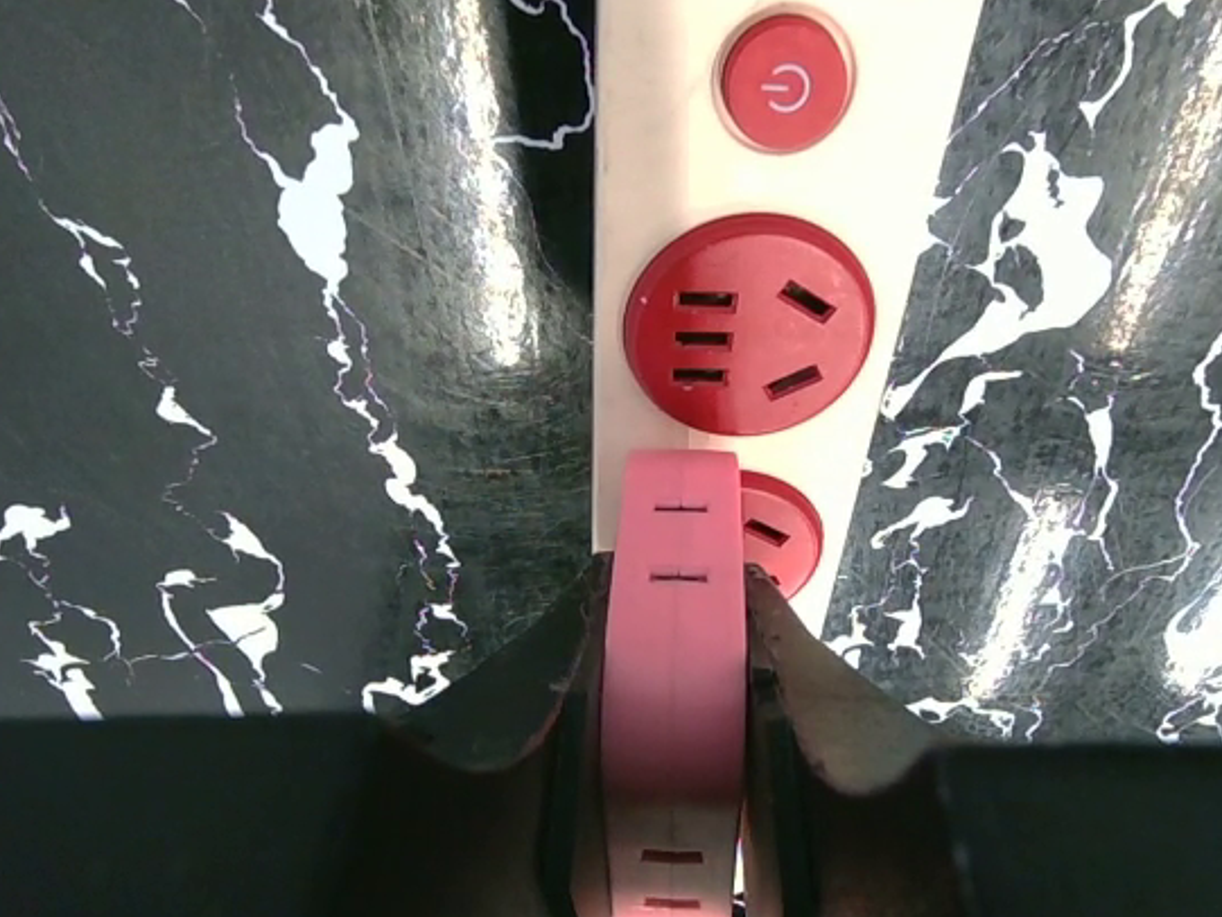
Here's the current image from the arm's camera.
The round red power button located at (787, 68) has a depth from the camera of 10 centimetres.
